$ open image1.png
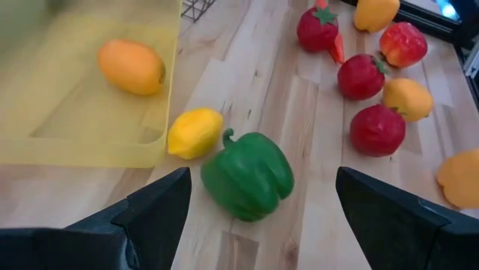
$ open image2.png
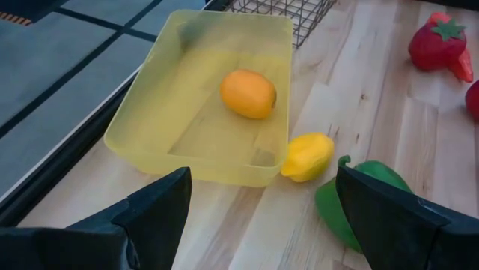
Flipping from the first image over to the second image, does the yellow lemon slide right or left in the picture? Right.
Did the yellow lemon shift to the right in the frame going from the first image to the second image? Yes.
